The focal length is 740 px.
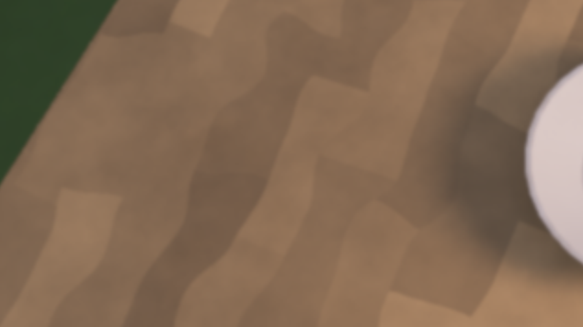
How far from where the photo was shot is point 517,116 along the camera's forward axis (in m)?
0.438

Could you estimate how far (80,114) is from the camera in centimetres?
51.0

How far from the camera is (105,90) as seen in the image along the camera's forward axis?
0.514m

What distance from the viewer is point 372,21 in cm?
49.1

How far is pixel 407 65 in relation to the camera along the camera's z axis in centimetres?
47.0

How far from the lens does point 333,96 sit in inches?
18.61

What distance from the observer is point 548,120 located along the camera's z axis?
1.348ft
